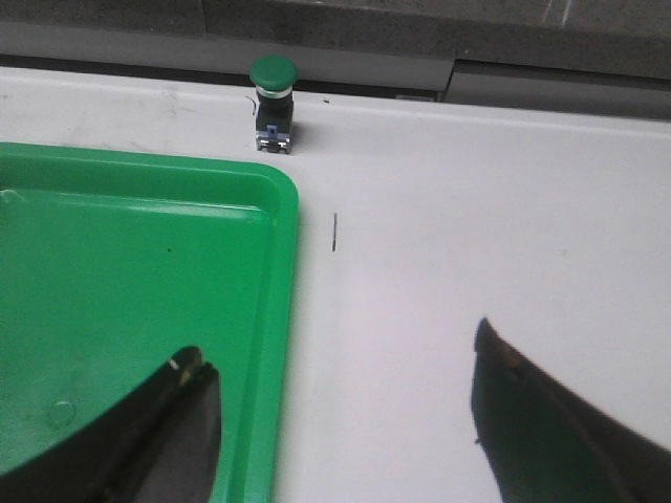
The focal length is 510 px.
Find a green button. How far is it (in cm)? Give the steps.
Location: (274, 72)
Endpoints: (251, 65), (295, 80)
Size in the image = sqrt((295 - 251)^2 + (80 - 65)^2) = 46 px
Physical size: about 3.7 cm
Depth = focal length * physical size / size in the image = 510 * 3.7 / 46 = 41.0 cm
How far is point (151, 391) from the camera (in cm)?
9.0
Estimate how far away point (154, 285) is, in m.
0.37
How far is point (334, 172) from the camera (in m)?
0.45
